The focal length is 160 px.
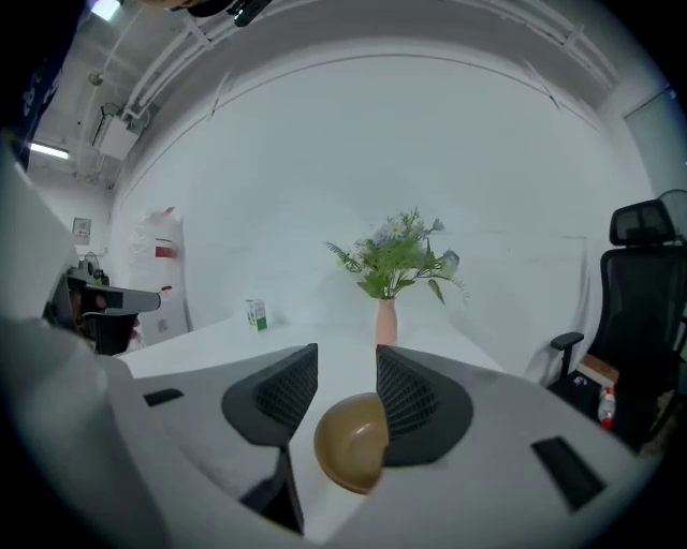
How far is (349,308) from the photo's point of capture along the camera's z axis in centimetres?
54.9

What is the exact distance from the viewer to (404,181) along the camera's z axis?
1.651ft

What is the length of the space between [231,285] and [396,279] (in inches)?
27.29

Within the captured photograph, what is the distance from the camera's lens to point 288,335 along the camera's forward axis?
0.486 metres

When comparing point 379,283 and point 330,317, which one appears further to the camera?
point 330,317

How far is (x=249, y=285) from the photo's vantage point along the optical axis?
0.617 metres

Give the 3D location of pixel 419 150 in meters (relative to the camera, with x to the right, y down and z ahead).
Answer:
(0.266, -0.438, 0.489)

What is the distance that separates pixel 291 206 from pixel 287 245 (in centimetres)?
14.8

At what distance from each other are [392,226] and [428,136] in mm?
525

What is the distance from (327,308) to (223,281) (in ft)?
1.689

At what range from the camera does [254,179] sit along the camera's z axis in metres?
0.602

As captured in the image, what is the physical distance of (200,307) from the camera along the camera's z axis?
685 millimetres

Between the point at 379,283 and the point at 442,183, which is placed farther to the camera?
the point at 442,183

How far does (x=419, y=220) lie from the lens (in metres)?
0.271

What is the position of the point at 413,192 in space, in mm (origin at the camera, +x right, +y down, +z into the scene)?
(228, -262, 499)

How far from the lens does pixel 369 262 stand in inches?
15.50

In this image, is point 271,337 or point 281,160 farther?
point 281,160
